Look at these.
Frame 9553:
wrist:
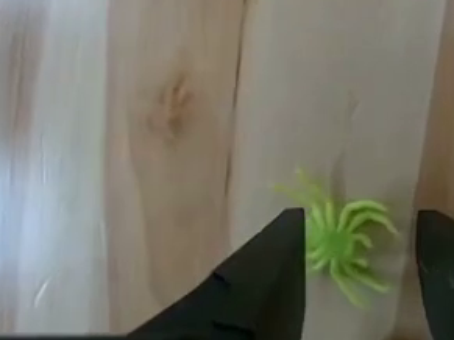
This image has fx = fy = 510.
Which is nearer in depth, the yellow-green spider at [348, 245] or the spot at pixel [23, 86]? the yellow-green spider at [348, 245]
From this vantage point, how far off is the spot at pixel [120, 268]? 14.9 cm
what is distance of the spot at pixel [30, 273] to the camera 16.6 cm
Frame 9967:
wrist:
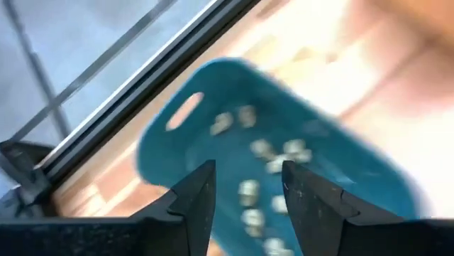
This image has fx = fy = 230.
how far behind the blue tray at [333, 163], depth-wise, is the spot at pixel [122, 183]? 5.3 cm
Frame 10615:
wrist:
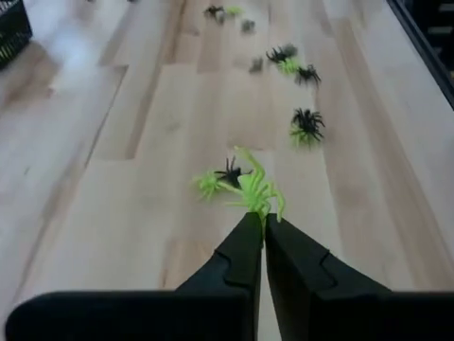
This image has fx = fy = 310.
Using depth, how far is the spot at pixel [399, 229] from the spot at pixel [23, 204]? 30.8 cm
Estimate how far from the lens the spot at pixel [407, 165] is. 26.5 cm
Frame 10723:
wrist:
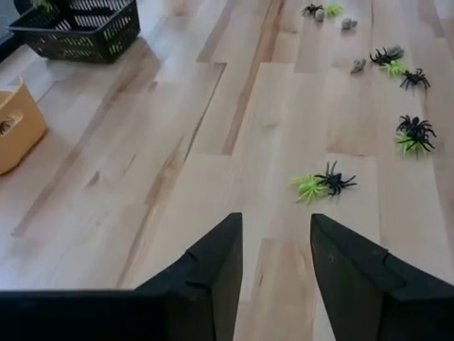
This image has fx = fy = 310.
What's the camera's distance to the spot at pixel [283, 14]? 44.9 cm
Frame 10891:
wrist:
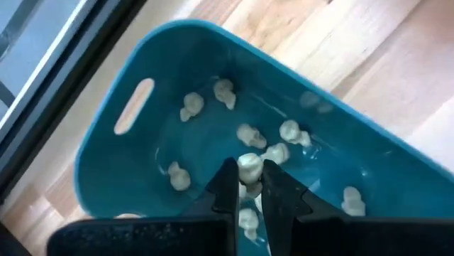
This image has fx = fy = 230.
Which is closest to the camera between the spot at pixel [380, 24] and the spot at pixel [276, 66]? the spot at pixel [276, 66]
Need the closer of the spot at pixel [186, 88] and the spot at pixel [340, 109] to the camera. the spot at pixel [340, 109]
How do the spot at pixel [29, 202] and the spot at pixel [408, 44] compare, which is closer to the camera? the spot at pixel [408, 44]
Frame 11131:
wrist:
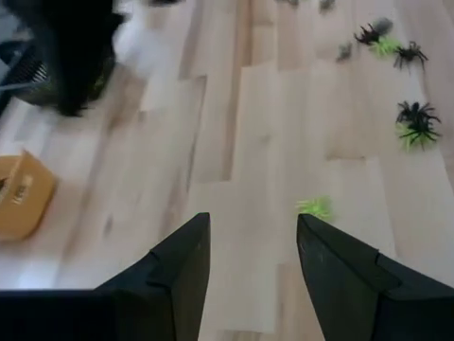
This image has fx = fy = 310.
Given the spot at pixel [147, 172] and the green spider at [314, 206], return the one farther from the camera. the spot at pixel [147, 172]
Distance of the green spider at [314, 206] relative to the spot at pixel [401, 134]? 9.8 cm
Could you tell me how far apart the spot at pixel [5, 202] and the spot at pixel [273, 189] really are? 26.2 cm
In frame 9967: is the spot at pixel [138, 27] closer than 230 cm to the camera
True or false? true
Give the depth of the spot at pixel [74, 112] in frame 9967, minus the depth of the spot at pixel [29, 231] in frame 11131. 105.3 cm
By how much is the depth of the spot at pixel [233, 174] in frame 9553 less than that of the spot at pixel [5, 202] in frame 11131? 17.3 cm
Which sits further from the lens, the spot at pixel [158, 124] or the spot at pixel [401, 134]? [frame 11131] the spot at pixel [158, 124]
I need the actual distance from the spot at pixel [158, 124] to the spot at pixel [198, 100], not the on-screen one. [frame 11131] 5.5 cm
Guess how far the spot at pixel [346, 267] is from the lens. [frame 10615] 6.7 cm
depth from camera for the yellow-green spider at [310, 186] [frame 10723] 25.4 cm
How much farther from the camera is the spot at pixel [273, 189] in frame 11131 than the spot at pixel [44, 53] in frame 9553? 12.3 cm
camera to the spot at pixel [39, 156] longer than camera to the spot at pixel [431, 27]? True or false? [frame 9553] true
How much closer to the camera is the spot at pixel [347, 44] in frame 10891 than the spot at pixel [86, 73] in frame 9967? 129.9 cm
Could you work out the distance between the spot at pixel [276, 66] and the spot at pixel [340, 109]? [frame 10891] 2.9 cm
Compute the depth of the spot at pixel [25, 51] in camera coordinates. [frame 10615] 42.3 cm
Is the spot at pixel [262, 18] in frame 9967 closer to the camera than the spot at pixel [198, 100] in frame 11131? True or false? true
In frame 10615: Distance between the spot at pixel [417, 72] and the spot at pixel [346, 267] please 36.6 cm
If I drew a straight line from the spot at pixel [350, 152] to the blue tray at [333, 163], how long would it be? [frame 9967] 3.3 cm
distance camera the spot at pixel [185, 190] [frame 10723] 27.6 cm
